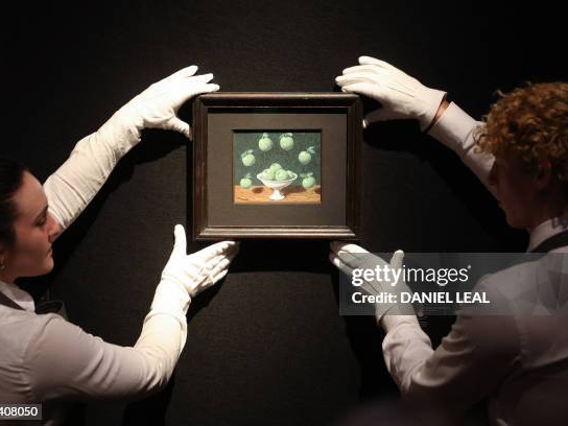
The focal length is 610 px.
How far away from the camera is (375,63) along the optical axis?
1544 mm

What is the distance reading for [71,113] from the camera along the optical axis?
1601mm

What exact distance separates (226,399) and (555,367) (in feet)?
2.91

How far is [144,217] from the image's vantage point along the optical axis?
162cm

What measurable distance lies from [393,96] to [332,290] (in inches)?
20.9

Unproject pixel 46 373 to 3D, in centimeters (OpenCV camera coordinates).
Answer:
(-45, 30, 115)

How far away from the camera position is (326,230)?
156 cm

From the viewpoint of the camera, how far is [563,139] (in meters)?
1.09

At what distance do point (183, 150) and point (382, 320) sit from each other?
26.4 inches

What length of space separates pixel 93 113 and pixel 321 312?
0.80 meters

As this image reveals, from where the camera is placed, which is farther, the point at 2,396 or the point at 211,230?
the point at 211,230

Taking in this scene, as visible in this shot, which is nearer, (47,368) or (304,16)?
(47,368)

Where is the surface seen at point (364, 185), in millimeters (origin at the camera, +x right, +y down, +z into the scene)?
(213, -73, 1618)

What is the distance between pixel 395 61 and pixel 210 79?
474 millimetres

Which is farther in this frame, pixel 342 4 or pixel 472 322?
pixel 342 4

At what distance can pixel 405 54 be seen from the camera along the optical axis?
1.58 m

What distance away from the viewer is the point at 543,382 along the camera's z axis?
1.10 metres

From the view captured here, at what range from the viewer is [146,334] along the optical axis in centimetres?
145

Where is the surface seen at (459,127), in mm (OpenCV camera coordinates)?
(438, -212, 1533)

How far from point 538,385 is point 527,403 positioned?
42 mm

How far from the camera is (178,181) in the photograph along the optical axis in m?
1.61
